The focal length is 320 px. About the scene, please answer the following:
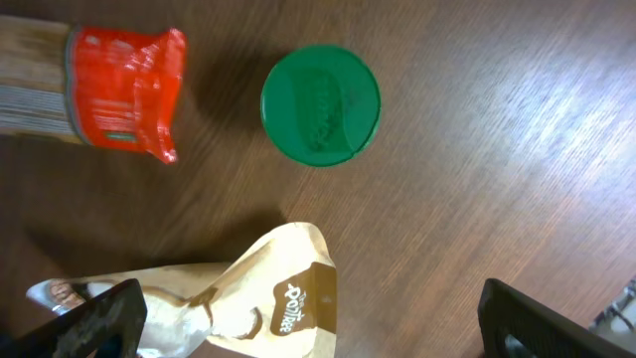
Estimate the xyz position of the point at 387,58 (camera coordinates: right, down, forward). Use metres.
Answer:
(0.054, -0.091, 0.244)

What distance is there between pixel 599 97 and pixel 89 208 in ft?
1.419

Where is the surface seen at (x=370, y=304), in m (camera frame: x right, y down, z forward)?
(0.052, 0.120, 0.306)

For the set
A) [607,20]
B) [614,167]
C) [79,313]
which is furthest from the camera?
[614,167]

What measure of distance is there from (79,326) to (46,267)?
319 mm

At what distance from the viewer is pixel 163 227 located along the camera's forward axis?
0.288 m

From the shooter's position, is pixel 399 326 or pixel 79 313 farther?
pixel 399 326

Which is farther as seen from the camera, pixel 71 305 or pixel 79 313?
pixel 71 305

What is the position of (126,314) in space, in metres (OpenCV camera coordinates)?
(-0.046, 0.033, 0.078)

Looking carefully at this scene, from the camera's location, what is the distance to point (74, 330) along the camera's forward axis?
0.065 meters

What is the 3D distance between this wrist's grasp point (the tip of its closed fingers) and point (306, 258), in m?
0.166

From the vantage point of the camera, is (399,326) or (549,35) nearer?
(549,35)

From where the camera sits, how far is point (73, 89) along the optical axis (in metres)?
0.225

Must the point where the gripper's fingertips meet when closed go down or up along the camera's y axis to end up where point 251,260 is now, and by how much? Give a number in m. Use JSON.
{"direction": "down", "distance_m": 0.027}

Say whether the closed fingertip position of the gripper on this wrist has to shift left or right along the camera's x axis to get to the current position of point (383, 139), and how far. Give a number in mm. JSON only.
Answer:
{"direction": "right", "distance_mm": 55}

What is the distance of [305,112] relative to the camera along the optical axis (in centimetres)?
17.5

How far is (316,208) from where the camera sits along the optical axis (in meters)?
0.279

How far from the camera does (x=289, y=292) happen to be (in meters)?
0.247

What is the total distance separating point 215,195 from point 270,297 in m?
0.100

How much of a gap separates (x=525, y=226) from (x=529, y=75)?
0.417ft

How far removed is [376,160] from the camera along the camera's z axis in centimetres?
26.6

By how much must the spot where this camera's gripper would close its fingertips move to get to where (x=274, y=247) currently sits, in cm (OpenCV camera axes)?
(-3.1, 1.8, 15.4)

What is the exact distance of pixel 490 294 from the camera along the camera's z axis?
0.082 meters

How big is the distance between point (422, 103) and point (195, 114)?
0.595 ft

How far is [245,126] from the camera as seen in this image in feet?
0.857

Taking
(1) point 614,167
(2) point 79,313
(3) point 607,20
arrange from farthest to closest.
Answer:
(1) point 614,167, (3) point 607,20, (2) point 79,313

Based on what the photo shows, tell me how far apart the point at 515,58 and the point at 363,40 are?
0.116 m
